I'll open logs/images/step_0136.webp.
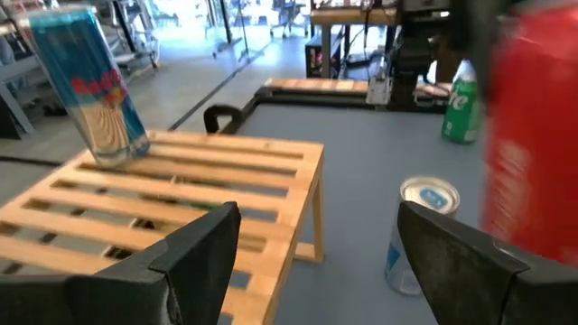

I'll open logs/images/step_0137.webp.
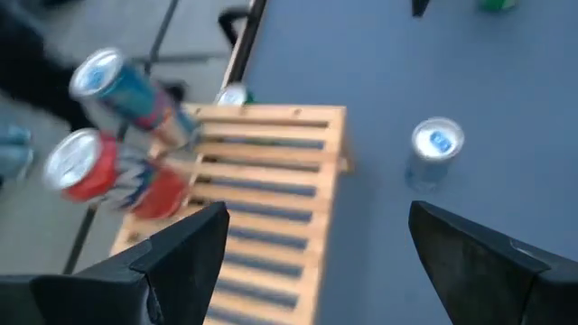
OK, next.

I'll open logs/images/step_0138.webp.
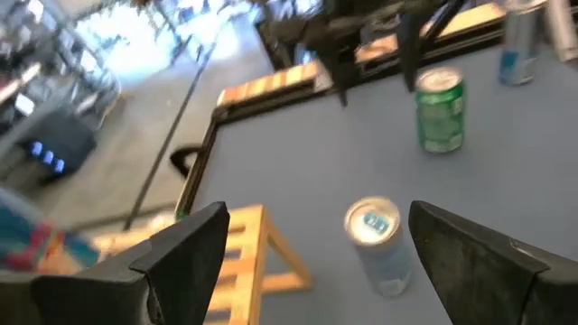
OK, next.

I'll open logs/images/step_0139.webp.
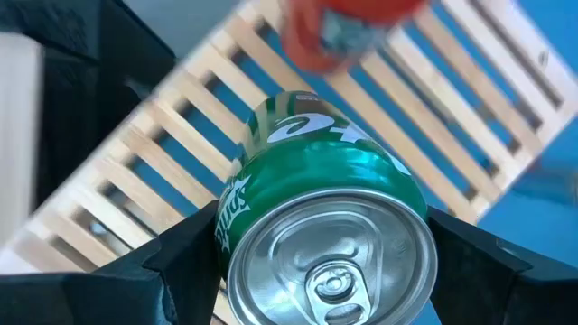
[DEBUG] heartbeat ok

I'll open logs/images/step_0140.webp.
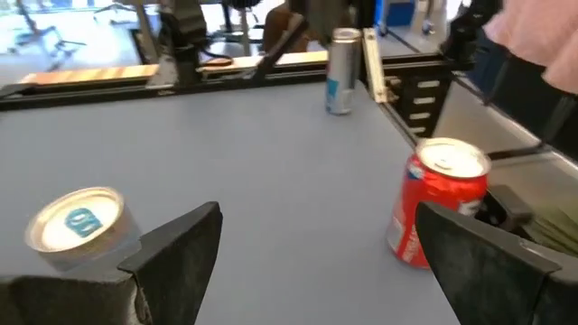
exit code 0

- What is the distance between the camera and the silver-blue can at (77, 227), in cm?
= 18.2
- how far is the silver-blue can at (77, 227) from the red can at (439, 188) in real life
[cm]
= 26.1
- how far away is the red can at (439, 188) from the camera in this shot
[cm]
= 23.5
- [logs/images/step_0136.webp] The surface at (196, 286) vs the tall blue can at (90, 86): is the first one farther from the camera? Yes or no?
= No
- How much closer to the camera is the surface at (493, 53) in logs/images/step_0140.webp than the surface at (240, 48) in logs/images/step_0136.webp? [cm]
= 244.3
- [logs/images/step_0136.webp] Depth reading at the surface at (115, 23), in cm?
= 371.2
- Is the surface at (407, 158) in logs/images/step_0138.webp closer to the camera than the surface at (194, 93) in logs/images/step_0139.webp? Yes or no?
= No
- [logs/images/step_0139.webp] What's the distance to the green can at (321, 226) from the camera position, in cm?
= 7.7
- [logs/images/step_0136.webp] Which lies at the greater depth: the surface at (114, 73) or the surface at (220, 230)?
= surface at (114, 73)
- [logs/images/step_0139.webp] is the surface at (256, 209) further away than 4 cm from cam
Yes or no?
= Yes
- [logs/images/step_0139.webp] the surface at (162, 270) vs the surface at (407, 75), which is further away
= surface at (407, 75)
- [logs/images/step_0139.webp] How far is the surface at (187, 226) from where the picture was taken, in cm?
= 8.4
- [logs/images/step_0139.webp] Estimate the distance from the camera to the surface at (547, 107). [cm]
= 24.0
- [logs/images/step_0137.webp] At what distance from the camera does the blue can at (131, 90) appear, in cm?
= 27.5
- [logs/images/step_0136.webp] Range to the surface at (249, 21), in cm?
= 485.7
